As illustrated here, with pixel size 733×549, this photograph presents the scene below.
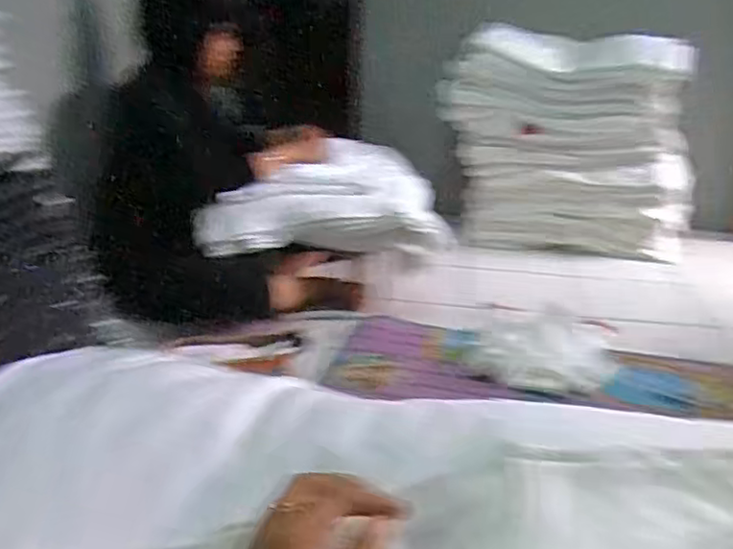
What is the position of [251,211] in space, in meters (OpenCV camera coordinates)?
(-0.258, -0.141, 1.498)

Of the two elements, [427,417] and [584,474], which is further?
[427,417]

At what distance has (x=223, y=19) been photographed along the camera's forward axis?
5.919 feet

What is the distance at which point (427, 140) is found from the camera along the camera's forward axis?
218.2 cm

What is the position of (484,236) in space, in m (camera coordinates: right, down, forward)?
(0.402, -0.129, 2.262)

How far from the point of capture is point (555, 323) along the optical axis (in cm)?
149.4

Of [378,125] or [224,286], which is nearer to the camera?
[224,286]

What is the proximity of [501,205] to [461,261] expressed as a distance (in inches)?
24.01

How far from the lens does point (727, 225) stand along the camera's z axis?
2204 millimetres

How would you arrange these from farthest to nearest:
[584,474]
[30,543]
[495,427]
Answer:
[495,427]
[584,474]
[30,543]

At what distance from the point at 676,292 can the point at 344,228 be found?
107.8 centimetres

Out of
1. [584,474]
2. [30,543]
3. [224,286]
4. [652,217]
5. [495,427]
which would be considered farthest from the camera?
[652,217]

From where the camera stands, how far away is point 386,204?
163.2 centimetres

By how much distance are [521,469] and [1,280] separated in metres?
0.537

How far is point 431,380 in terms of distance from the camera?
131.6 centimetres

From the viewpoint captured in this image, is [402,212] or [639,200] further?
[639,200]

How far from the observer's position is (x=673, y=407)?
4.309 ft

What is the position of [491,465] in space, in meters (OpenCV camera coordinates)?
(0.083, 0.127, 0.444)

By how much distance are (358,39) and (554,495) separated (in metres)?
1.978

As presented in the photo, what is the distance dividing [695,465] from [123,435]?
385 millimetres

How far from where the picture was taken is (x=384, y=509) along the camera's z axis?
391mm

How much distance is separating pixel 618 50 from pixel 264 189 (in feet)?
3.740

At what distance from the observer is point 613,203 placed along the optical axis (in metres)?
2.128
